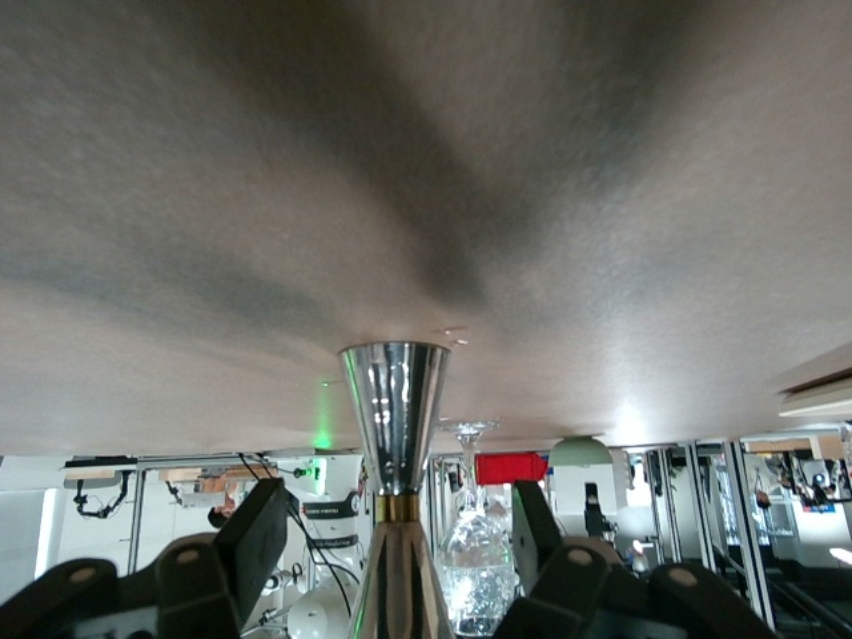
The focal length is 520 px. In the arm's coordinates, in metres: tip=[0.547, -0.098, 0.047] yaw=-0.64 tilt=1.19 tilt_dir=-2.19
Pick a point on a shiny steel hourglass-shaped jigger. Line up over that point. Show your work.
Shiny steel hourglass-shaped jigger: pixel (392, 441)
Where the gripper would land: (397, 519)
Gap right in the image ≈ 0.000 m
Gap up in the image ≈ 0.007 m
Image right, in the arm's axes = (cos(yaw), sin(yaw)) = (cos(-0.64), sin(-0.64)) = (0.802, -0.597)
Image up, in the arm's axes = (-sin(yaw), cos(yaw)) = (0.597, 0.802)
Move = gap right × image right + gap up × image up = 0.000 × (0.802, -0.597) + 0.007 × (0.597, 0.802) = (0.004, 0.006) m
New position = tip + move = (0.547, -0.098) + (0.004, 0.006) = (0.551, -0.092) m
Length of the move = √(0.004² + 0.006²) = 0.007 m
Lined up already (within 0.02 m)? 0.007 < 0.02, so yes
